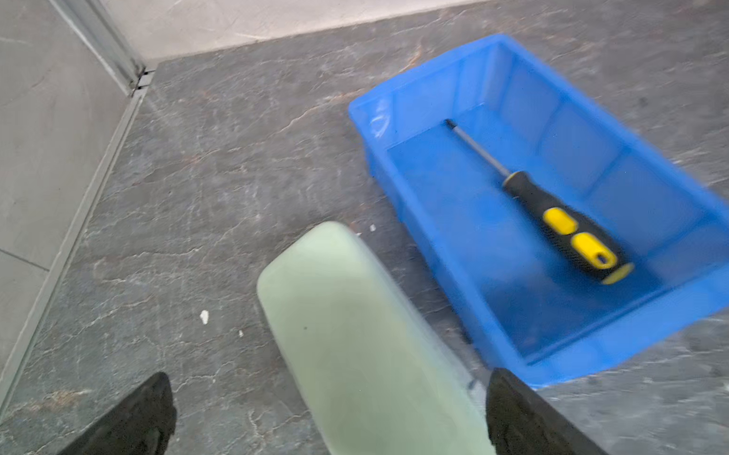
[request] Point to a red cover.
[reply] not visible
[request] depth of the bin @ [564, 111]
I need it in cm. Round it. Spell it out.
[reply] twenty-three centimetres
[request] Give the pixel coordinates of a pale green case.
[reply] [348, 336]
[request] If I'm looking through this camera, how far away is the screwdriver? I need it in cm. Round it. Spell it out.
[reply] twenty-two centimetres
